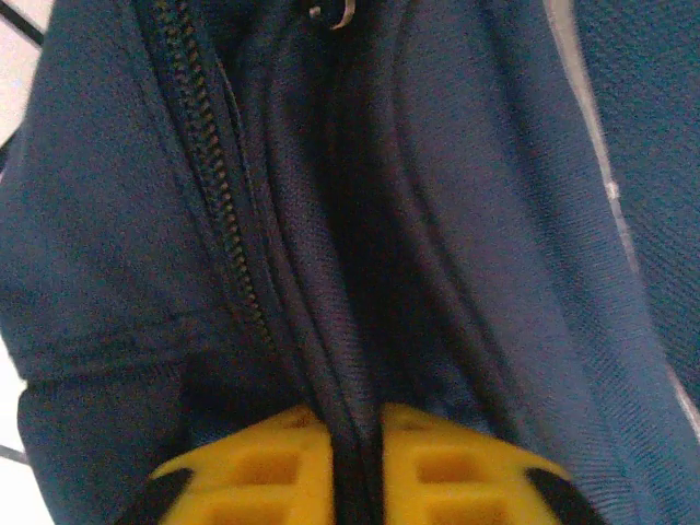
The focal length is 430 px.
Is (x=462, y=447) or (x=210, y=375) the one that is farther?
(x=210, y=375)

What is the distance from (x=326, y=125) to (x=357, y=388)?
0.05m

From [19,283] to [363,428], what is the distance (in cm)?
8.0

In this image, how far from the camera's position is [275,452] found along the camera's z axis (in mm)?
71

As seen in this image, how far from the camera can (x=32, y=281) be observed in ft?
0.31

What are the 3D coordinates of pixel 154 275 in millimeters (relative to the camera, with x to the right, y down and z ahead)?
(-41, 2, 90)

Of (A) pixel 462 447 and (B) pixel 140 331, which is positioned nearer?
(A) pixel 462 447

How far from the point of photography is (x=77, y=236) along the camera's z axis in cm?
8.9

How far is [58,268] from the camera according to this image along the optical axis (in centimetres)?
9.2

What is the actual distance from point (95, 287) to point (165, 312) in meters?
0.02

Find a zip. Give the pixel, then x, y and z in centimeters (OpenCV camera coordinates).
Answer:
[219,219], at (-2.4, -0.9, 8.2)

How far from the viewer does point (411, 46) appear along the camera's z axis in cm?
8.1

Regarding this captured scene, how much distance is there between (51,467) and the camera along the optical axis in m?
0.10

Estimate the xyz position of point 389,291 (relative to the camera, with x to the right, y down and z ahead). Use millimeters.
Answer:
(9, 6, 94)

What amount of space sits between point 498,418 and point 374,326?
0.03 meters

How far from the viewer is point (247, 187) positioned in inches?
3.11

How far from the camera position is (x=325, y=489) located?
62mm
